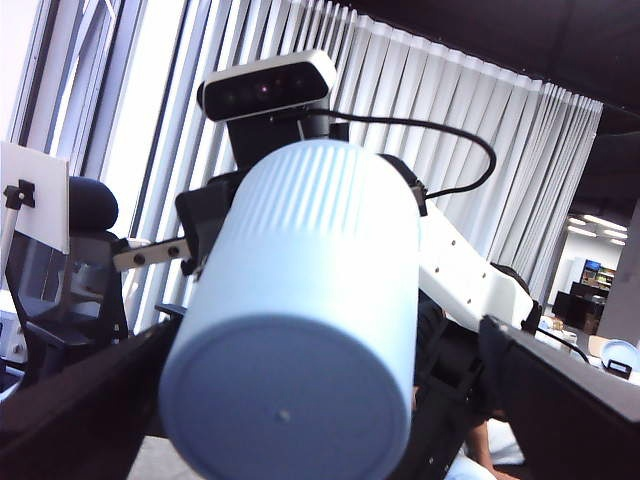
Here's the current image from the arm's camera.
| estimated depth of the spot at 550,95 | 3.90 m |
| estimated depth of the spot at 31,175 | 1.12 m |
| estimated depth of the spot at 416,452 | 0.50 m |
| estimated depth of the spot at 97,194 | 2.01 m |
| estimated depth of the spot at 565,167 | 3.96 m |
